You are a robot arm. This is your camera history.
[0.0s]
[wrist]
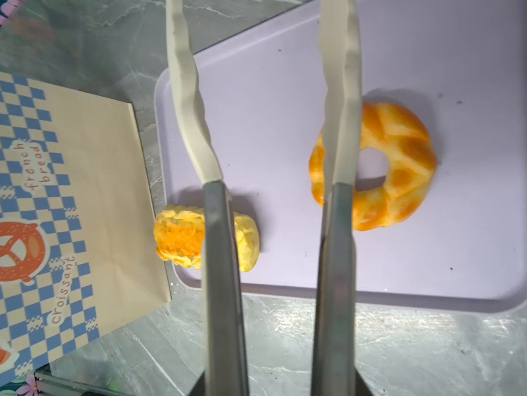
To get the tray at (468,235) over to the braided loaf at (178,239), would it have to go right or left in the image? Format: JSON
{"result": "left"}
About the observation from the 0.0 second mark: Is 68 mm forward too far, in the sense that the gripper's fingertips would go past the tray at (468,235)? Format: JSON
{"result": false}
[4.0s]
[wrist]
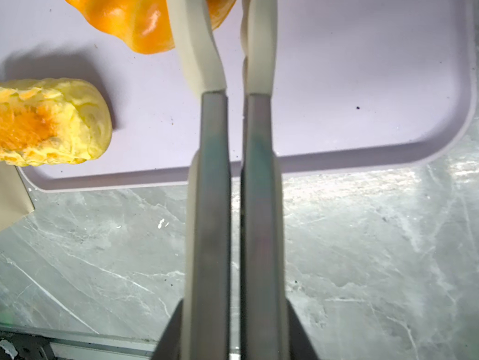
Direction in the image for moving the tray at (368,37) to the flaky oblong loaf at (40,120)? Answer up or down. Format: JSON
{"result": "down"}
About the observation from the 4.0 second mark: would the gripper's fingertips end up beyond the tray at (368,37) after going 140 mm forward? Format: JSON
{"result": true}
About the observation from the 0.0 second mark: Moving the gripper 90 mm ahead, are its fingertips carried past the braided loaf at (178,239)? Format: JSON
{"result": false}
